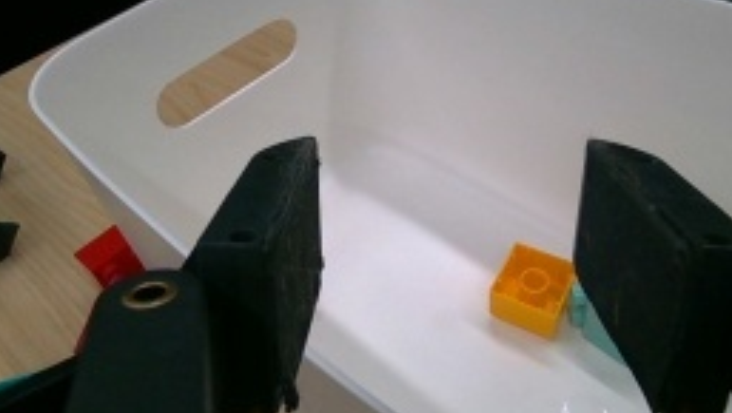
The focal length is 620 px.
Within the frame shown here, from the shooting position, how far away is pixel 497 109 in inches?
12.16

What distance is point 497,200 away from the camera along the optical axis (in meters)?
0.340

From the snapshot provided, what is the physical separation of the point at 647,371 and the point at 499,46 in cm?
22.7

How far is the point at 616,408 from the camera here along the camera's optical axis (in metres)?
0.260

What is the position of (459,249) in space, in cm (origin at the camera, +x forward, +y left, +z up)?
(32.7, -5.0, -2.2)

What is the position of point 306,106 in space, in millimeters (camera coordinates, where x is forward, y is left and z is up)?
(344, 33, 56)

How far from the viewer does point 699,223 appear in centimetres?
7.4

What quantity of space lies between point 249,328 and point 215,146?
24.6 cm

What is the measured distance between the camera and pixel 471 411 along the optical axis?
270mm

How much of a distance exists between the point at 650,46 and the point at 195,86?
34.3 centimetres

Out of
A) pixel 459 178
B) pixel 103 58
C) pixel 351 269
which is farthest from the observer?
pixel 459 178

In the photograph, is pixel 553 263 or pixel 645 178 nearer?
pixel 645 178

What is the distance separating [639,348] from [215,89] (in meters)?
0.426

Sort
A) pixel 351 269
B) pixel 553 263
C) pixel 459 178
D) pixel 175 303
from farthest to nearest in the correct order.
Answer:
pixel 459 178 > pixel 351 269 > pixel 553 263 > pixel 175 303

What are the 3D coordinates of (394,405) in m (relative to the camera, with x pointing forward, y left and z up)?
(0.275, -0.013, -0.086)

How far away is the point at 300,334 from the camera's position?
8.8cm

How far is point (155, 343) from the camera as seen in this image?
0.064 meters

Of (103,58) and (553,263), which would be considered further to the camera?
(553,263)

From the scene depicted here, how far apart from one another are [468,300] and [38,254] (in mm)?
255

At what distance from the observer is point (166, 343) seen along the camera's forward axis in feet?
0.208

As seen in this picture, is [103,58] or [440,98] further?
[440,98]

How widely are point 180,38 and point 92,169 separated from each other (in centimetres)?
10.6

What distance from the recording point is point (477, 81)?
12.10 inches
